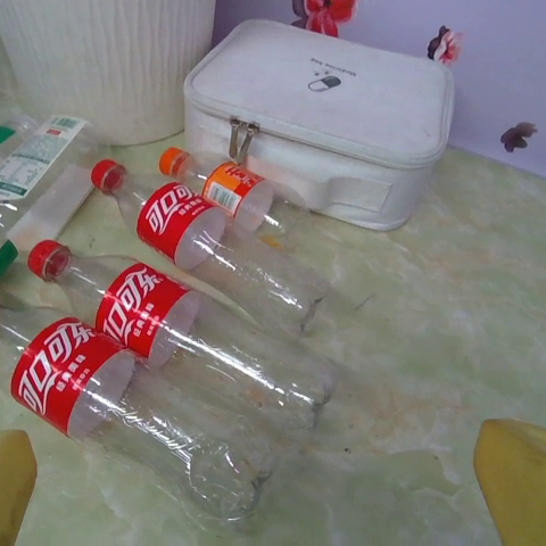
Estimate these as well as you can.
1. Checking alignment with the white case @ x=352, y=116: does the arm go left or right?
right
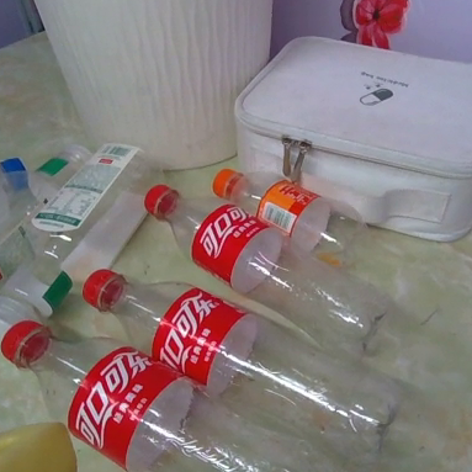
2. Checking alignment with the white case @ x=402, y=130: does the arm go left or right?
right
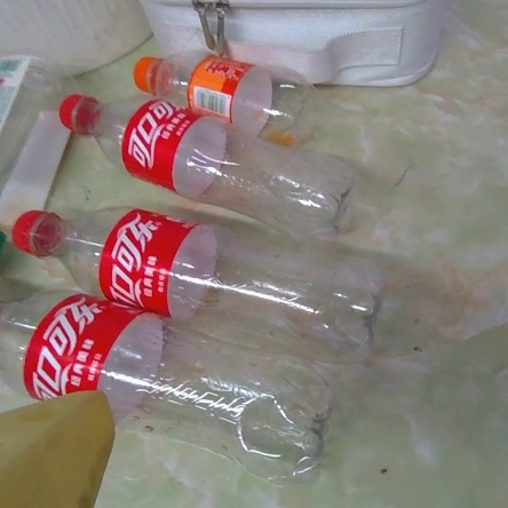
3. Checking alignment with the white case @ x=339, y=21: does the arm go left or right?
right
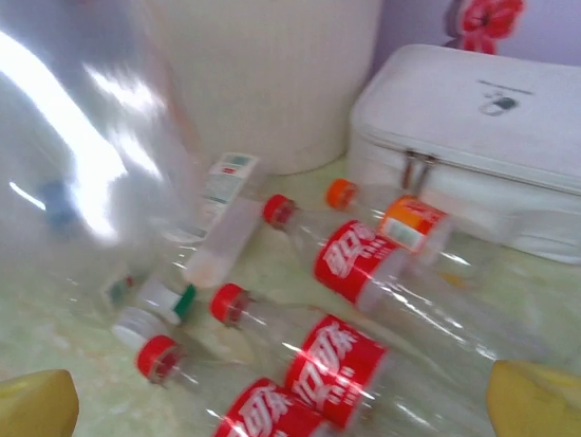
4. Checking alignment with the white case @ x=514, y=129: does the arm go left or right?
right
